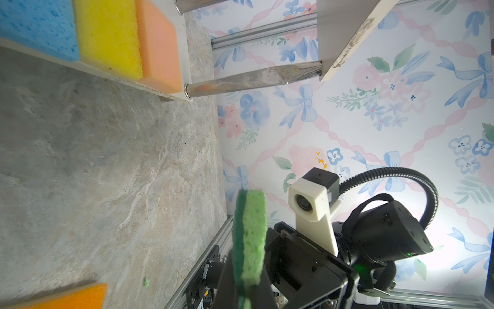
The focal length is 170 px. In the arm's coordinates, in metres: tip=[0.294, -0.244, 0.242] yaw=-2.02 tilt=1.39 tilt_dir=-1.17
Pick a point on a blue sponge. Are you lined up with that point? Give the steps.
Blue sponge: pixel (36, 23)
Spot straight below the gripper: left of the image
Gap right in the image: about -0.058 m (measured in the arm's xy plane; from this camera angle, the point appears right of the landing spot)
Gap up in the image: about 0.154 m
Image right, in the arm's axes = (cos(yaw), sin(yaw)) = (cos(-2.02), sin(-2.02)) = (-0.434, -0.901)
Image up, in the arm's axes = (-sin(yaw), cos(yaw)) = (0.901, -0.434)
Move = gap right * image right + gap up * image up = -0.058 * (-0.434, -0.901) + 0.154 * (0.901, -0.434) = (0.164, -0.015) m
Goal = tip + move = (0.294, -0.244) + (0.164, -0.015) = (0.458, -0.259) m
Distance to move = sqrt(0.164^2 + (-0.015)^2) = 0.165 m
Lined up (within 0.02 m)? 0.165 >= 0.02, so no
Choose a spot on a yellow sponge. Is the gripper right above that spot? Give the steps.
Yellow sponge: pixel (105, 18)
Spot straight below the gripper: left of the image
Gap right in the image: about -0.024 m (measured in the arm's xy plane; from this camera angle, the point appears right of the landing spot)
Gap up in the image: about 0.208 m
Image right, in the arm's axes = (cos(yaw), sin(yaw)) = (cos(-2.02), sin(-2.02)) = (-0.434, -0.901)
Image up, in the arm's axes = (-sin(yaw), cos(yaw)) = (0.901, -0.434)
Move = gap right * image right + gap up * image up = -0.024 * (-0.434, -0.901) + 0.208 * (0.901, -0.434) = (0.198, -0.069) m
Goal = tip + move = (0.294, -0.244) + (0.198, -0.069) = (0.492, -0.313) m
Distance to move = sqrt(0.198^2 + (-0.069)^2) = 0.210 m
Lined up (within 0.02 m)? 0.210 >= 0.02, so no
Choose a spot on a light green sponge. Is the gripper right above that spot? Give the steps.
Light green sponge: pixel (242, 258)
Spot straight below the gripper: left of the image
Gap right in the image: about -0.027 m (measured in the arm's xy plane; from this camera angle, the point appears right of the landing spot)
Gap up in the image: about 0.004 m
Image right, in the arm's axes = (cos(yaw), sin(yaw)) = (cos(-2.02), sin(-2.02)) = (-0.434, -0.901)
Image up, in the arm's axes = (-sin(yaw), cos(yaw)) = (0.901, -0.434)
Move = gap right * image right + gap up * image up = -0.027 * (-0.434, -0.901) + 0.004 * (0.901, -0.434) = (0.015, 0.023) m
Goal = tip + move = (0.294, -0.244) + (0.015, 0.023) = (0.309, -0.221) m
Distance to move = sqrt(0.015^2 + 0.023^2) = 0.027 m
Lined up (within 0.02 m)? 0.027 >= 0.02, so no
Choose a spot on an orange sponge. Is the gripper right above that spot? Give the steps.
Orange sponge: pixel (162, 77)
Spot straight below the gripper: left of the image
Gap right in the image: about 0.053 m
Gap up in the image: about 0.205 m
Image right, in the arm's axes = (cos(yaw), sin(yaw)) = (cos(-2.02), sin(-2.02)) = (-0.434, -0.901)
Image up, in the arm's axes = (-sin(yaw), cos(yaw)) = (0.901, -0.434)
Move = gap right * image right + gap up * image up = 0.053 * (-0.434, -0.901) + 0.205 * (0.901, -0.434) = (0.162, -0.137) m
Goal = tip + move = (0.294, -0.244) + (0.162, -0.137) = (0.456, -0.381) m
Distance to move = sqrt(0.162^2 + (-0.137)^2) = 0.212 m
Lined up (within 0.02 m)? 0.212 >= 0.02, so no
